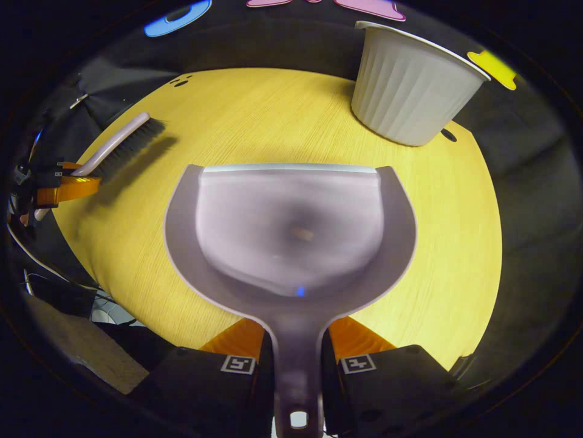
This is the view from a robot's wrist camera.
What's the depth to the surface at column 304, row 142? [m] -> 0.259 m
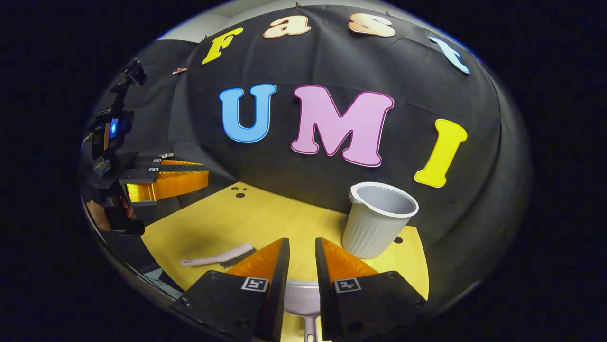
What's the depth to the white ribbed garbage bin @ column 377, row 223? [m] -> 0.353 m
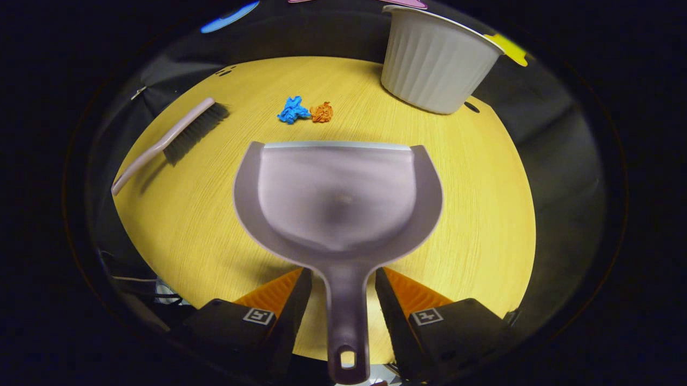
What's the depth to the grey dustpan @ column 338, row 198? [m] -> 0.171 m
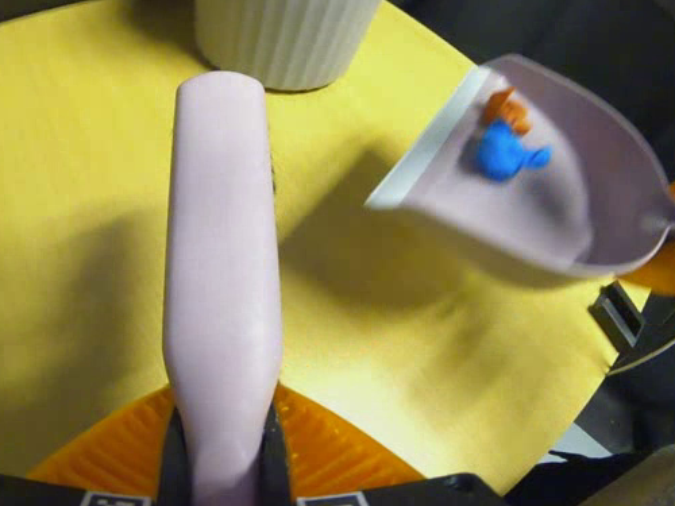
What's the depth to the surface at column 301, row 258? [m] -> 0.321 m
